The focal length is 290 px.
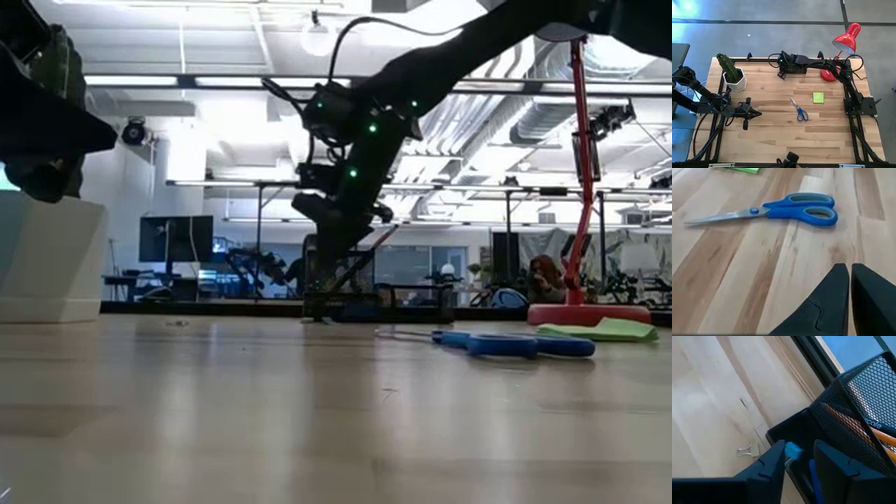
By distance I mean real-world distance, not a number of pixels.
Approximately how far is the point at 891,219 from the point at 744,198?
0.21 metres

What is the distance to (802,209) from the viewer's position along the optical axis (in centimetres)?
37.0

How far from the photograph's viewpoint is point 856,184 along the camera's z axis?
47.7 cm

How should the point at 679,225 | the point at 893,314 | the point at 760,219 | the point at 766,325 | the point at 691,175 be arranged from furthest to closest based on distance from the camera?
the point at 691,175 > the point at 760,219 > the point at 679,225 > the point at 766,325 > the point at 893,314

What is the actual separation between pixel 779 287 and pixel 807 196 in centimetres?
17.0

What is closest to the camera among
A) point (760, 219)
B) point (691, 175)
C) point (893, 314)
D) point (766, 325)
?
point (893, 314)

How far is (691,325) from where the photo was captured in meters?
0.24

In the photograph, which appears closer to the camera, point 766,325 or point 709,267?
point 766,325

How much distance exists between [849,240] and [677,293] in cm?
19.7

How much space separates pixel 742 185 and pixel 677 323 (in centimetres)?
24.3

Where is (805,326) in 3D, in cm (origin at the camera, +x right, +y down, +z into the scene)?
(0.5, 1.6, 6.2)

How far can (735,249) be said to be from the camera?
0.32 m

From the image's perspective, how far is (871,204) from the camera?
16.72 inches

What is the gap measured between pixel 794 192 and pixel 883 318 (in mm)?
378

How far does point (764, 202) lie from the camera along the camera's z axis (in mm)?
397

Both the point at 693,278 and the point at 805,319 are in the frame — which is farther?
the point at 693,278

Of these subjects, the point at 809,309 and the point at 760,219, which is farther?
the point at 760,219

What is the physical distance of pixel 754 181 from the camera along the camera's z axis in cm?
44.0

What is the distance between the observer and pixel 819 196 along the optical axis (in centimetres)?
40.1

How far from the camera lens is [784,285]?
0.924 feet

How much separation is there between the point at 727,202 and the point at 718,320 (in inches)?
7.33

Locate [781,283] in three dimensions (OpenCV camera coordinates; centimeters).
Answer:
(-0.1, 3.0, 28.3)

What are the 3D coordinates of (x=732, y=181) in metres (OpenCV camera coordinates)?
(-0.074, -0.105, 0.432)
